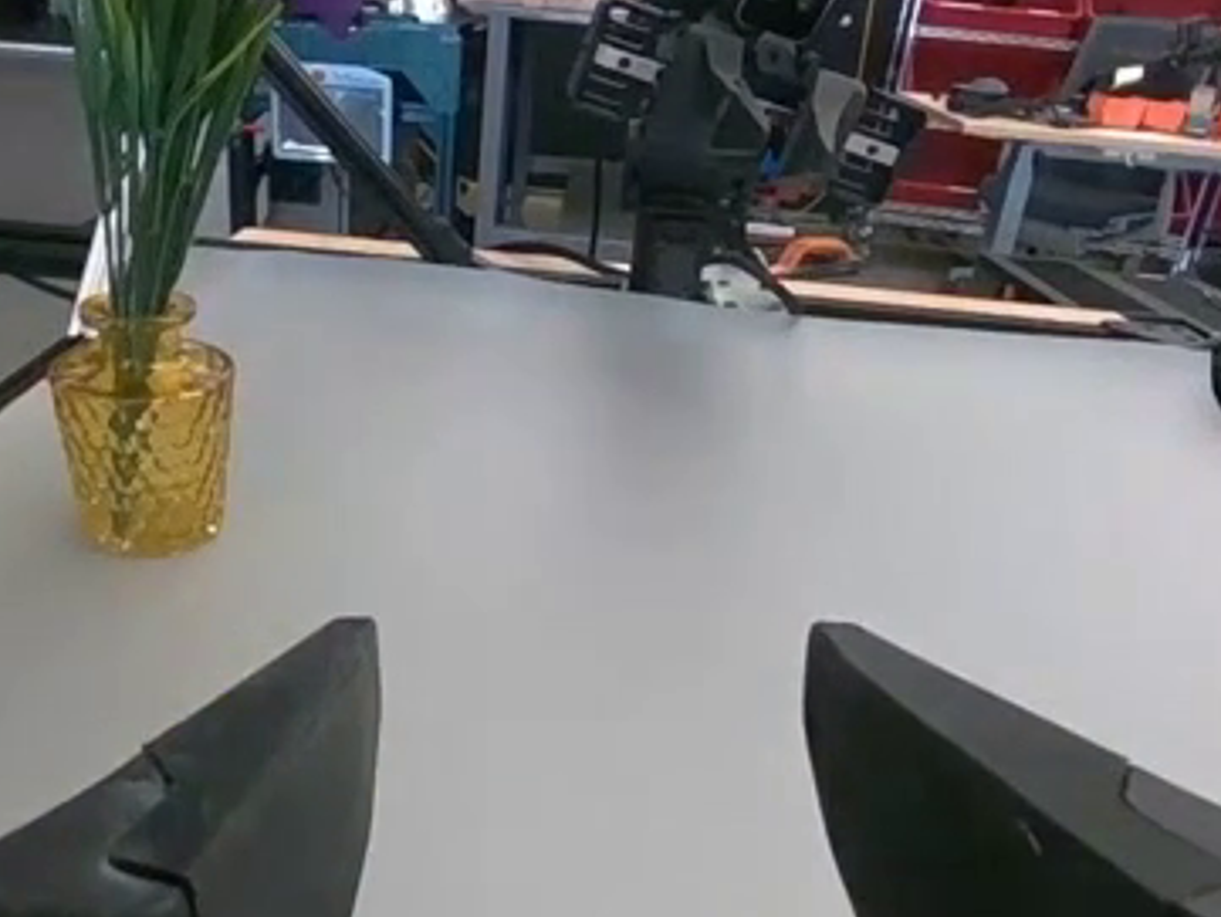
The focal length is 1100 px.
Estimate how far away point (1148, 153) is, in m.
2.917
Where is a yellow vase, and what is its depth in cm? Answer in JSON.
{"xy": [136, 380], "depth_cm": 43.3}
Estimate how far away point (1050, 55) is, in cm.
374.2
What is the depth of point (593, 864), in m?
0.321
